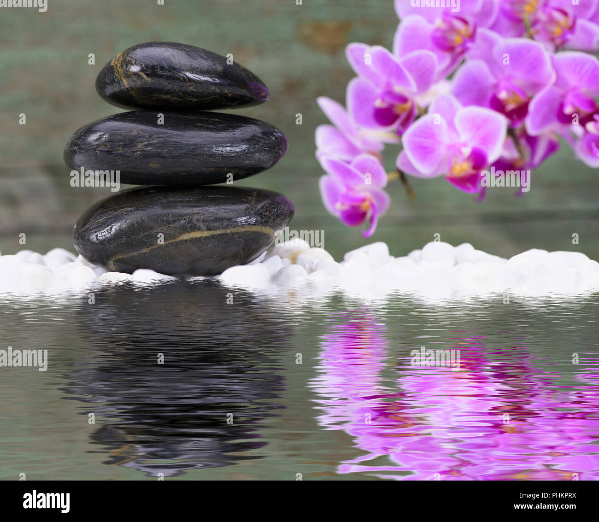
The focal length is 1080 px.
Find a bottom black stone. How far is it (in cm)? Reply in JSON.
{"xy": [181, 228], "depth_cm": 41.6}
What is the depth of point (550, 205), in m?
0.534
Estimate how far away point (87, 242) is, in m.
0.424
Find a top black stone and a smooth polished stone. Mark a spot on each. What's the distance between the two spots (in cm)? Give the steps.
Top black stone: at (177, 79), depth: about 41.0 cm
Smooth polished stone: at (175, 146), depth: about 41.5 cm
Offset in the image plane: about 2.5 cm
Depth offset = 41.5 - 41.0 = 0.5 cm
Straight-line distance = sqrt(offset in the image plane^2 + depth offset^2) = sqrt(2.5^2 + 0.5^2) = 2.5 cm
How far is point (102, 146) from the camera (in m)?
0.416
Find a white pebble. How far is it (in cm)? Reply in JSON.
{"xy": [247, 276], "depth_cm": 40.4}
